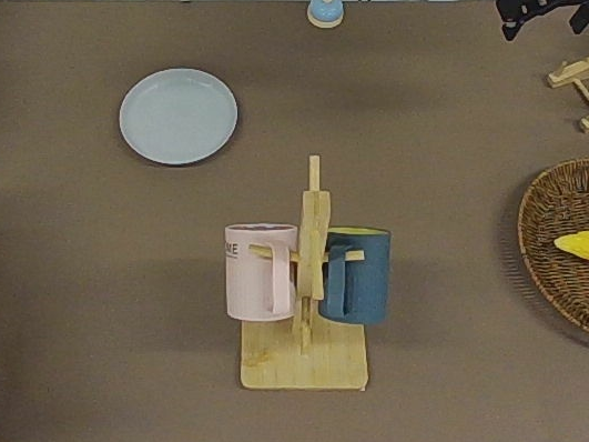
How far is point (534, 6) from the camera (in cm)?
79.0
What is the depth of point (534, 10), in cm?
78.9
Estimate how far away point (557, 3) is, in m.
0.77
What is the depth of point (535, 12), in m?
0.79
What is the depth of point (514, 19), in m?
0.81
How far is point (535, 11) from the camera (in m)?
0.79
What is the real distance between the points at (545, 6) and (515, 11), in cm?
3.4
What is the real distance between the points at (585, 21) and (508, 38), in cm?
9.5
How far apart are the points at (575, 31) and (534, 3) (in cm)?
10.3
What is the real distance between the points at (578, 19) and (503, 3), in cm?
12.0
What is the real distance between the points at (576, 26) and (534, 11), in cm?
10.0
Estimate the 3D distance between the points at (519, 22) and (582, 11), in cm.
9.6
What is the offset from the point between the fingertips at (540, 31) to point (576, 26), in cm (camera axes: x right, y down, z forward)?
4.3, -0.6, -0.4
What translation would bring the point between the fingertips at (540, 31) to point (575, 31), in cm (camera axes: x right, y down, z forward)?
4.4, 0.0, 0.1
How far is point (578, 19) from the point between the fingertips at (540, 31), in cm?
4.7
